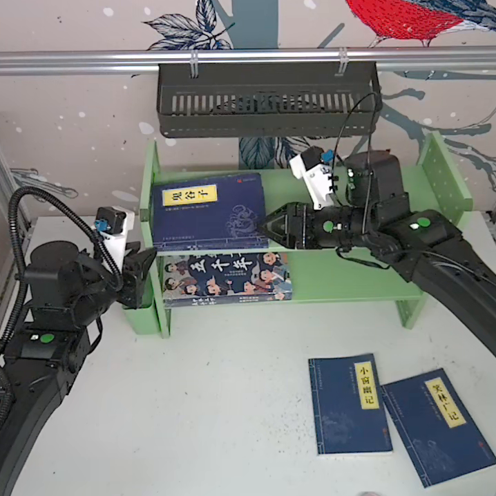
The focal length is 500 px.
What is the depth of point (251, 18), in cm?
92.0
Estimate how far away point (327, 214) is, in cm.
72.4
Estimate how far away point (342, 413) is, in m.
0.901
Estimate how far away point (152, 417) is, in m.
0.913
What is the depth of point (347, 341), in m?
0.997
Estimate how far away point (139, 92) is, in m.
1.011
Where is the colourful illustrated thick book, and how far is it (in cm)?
(251, 276), 92.7 cm
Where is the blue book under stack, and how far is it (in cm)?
(350, 409), 91.2 cm
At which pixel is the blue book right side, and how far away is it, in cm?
(445, 443), 87.5 cm
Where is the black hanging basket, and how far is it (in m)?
(195, 100), 0.950 m
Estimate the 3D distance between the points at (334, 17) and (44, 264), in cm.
68.8
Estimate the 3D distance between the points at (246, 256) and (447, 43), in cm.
55.1
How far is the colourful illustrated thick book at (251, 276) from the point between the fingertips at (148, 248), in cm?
22.0
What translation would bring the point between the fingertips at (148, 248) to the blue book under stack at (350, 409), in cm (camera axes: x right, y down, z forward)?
34.7, 28.9, 11.8
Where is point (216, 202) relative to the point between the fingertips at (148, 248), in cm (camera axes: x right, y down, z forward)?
10.7, -7.7, 3.8
